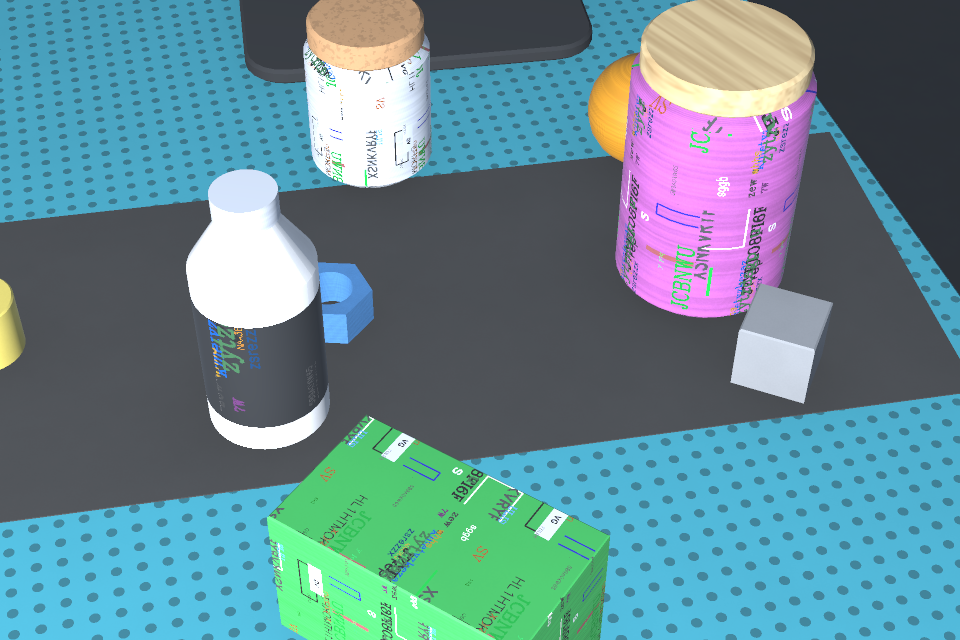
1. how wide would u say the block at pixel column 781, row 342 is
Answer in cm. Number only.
4
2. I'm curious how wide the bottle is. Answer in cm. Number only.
6
